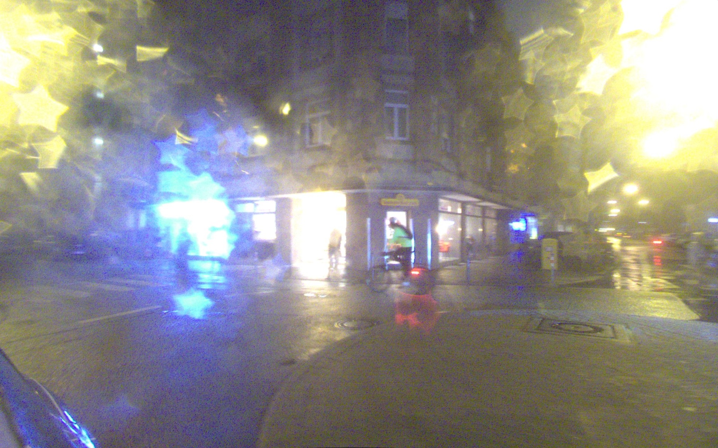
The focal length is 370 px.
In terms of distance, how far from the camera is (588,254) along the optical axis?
592 inches

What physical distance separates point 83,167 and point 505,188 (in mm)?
31348

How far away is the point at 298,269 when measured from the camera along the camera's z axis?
14734 mm

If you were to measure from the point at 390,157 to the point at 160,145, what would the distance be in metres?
15.5

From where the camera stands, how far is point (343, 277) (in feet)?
41.6

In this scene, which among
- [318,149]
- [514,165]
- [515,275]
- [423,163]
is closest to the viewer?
[515,275]

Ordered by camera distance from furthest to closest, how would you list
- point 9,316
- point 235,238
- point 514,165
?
1. point 514,165
2. point 235,238
3. point 9,316

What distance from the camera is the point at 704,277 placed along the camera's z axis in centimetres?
1161

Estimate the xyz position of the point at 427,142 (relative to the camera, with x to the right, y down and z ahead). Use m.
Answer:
(2.97, -3.13, 14.90)

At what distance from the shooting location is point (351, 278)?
12.5m

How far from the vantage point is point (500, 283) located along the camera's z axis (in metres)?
11.7

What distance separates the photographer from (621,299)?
8267 mm

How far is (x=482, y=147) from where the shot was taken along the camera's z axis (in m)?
21.8

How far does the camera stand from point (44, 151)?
106 feet

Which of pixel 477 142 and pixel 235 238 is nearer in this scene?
pixel 235 238

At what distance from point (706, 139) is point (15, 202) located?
63.4 meters

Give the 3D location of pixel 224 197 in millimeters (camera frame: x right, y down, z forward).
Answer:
(-6002, -1153, 17342)

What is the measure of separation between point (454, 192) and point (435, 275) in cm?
654

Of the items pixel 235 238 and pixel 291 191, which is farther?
pixel 235 238

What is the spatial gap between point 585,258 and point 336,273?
465 inches

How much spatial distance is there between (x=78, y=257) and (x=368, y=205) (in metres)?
18.0

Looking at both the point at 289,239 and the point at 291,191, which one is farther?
the point at 289,239

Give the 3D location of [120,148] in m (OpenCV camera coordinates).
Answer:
(-15.78, -4.88, 25.31)
